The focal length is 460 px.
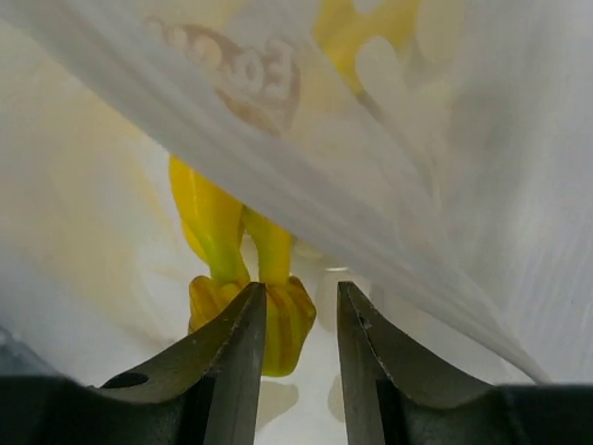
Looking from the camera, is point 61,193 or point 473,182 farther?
point 61,193

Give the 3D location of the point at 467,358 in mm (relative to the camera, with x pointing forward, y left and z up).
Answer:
(197, -75, -60)

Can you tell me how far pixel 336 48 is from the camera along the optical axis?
0.743 ft

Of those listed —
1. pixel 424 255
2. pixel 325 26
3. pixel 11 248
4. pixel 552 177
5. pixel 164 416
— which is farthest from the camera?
pixel 11 248

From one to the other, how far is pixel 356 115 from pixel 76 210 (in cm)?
24.8

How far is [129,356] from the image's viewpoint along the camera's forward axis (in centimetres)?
32.5

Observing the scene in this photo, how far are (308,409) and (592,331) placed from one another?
5.57 inches

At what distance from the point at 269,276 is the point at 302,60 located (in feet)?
0.405

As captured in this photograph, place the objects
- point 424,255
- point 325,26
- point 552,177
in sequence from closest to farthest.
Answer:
point 552,177, point 424,255, point 325,26

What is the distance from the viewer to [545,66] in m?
0.185

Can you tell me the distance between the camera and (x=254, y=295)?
0.130 m

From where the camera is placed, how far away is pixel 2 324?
1.387ft

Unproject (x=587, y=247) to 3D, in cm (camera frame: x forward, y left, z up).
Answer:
(17.5, -11.4, -1.0)

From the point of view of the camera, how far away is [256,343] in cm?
11.9

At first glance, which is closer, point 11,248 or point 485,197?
point 485,197

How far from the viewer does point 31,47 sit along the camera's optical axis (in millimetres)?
406

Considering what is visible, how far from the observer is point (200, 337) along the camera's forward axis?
98mm

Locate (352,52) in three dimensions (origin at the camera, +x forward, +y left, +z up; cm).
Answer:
(22.3, -2.7, 8.2)

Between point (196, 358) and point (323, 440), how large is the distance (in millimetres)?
179

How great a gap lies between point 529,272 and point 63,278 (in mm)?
337

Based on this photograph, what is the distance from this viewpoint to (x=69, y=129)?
370 mm

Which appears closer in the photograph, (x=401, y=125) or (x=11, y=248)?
(x=401, y=125)

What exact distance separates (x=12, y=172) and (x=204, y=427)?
0.435 meters
